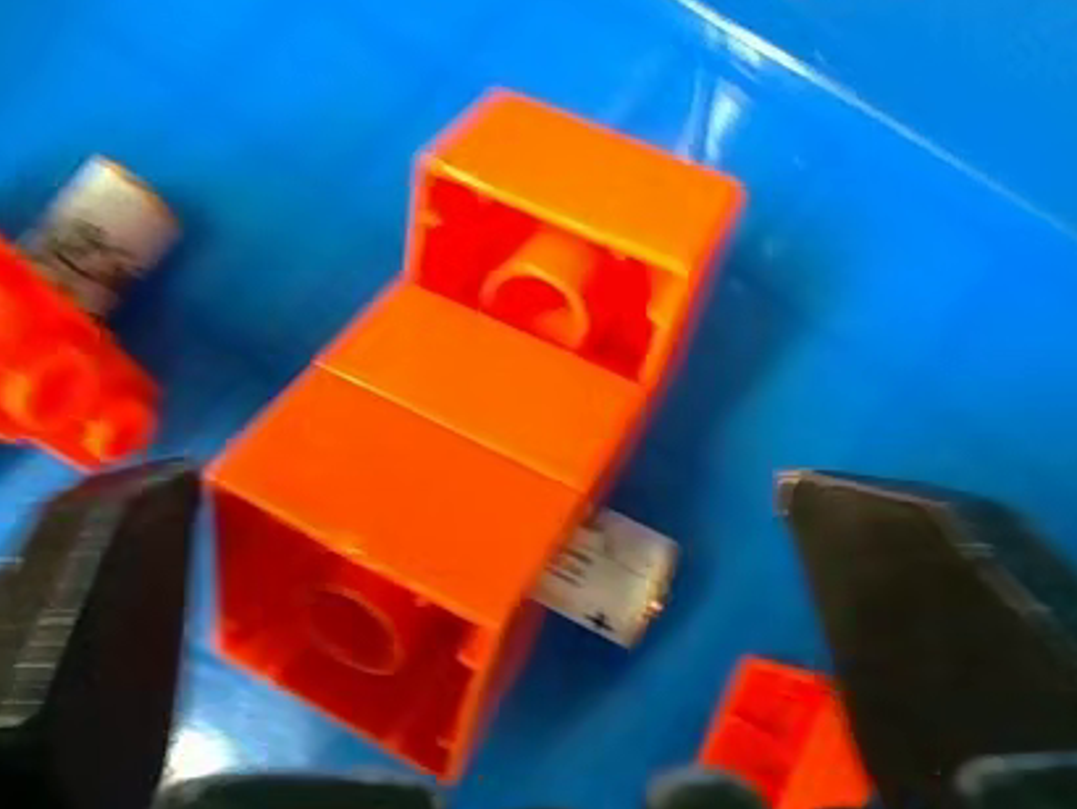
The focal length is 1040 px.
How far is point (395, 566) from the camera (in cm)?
9.3
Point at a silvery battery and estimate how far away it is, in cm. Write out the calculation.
Pixel: (608, 579)
Opposite edges: (585, 626), (637, 523)
Apparent size = √((637 − 585)² + (626 − 523)²) = 115 px
Physical size ≈ 1.3 cm
Distance from the camera = focal length × physical size ÷ apparent size = 1040 × 1.3 ÷ 115 = 11.8 cm
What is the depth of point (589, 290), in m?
0.112
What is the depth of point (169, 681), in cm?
9.4
